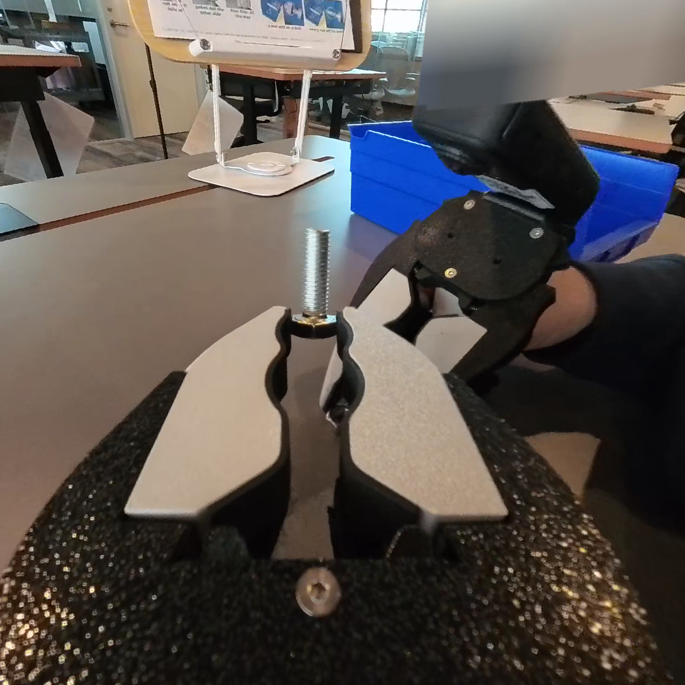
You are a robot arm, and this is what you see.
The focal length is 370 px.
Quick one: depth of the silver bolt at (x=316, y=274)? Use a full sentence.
The range from the camera to the silver bolt at (x=316, y=274) is 5 in.
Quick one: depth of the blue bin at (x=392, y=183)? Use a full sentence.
The range from the camera to the blue bin at (x=392, y=183) is 17 in.
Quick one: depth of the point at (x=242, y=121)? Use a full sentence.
The range from the camera to the point at (x=242, y=121) is 99 in.
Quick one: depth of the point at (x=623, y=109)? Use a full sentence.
The range from the camera to the point at (x=623, y=109) is 95 in.
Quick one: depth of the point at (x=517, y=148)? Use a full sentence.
The range from the camera to the point at (x=517, y=148) is 5 in.
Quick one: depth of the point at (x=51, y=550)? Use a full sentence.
The range from the camera to the point at (x=51, y=550) is 2 in.
